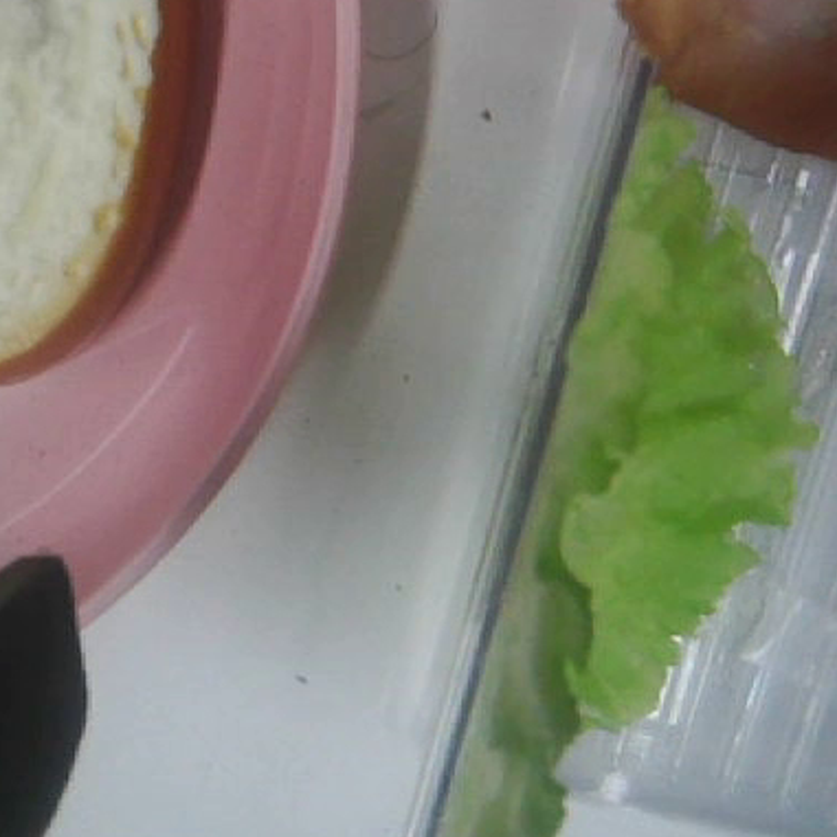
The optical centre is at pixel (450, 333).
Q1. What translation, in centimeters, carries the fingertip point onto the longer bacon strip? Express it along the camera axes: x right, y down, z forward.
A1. [5.6, -8.2, 5.3]

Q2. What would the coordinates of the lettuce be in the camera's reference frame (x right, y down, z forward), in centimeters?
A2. [3.7, 1.8, 18.2]

